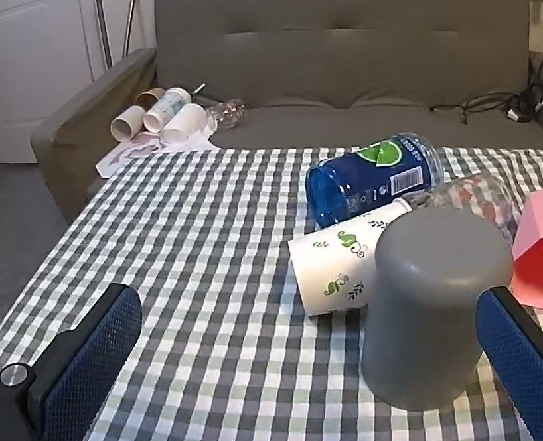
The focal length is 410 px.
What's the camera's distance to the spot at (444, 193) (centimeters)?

Somewhere near 28.0cm.

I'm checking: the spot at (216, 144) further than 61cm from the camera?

yes

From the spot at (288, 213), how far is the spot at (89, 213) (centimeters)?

Somewhere around 21.0cm.

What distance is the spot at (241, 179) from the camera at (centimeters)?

Estimated at 43.9cm.

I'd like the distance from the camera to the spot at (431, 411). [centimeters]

Roughly 20.5cm.

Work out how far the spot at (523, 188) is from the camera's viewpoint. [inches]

14.8in.

